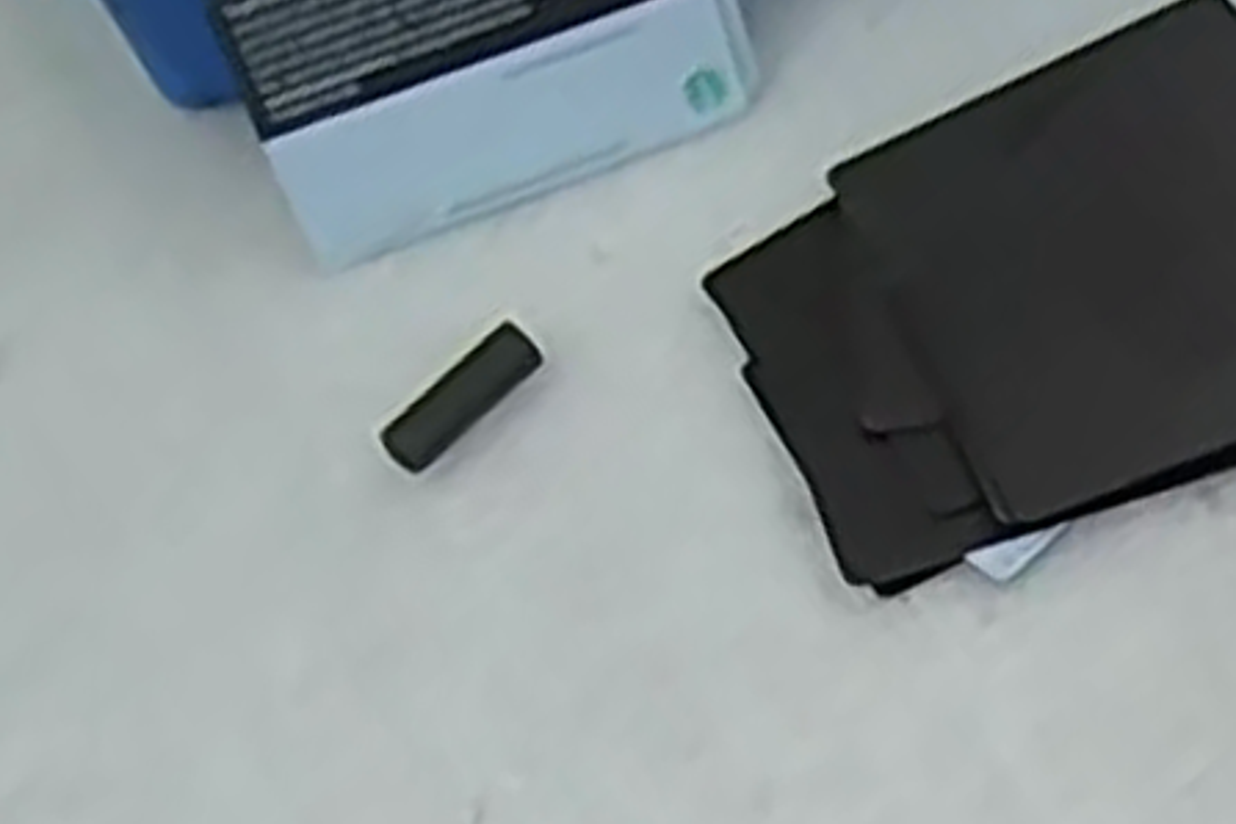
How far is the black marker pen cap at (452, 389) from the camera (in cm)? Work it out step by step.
Edge pixels: (391, 461), (530, 336)
True size: about 3.2 cm
Size in pixels = sqrt((530 - 391)^2 + (461 - 336)^2) = 187 px
Focal length: about 1960 px
Depth = focal length * true size / size in pixels = 1960 * 3.2 / 187 = 33.5 cm
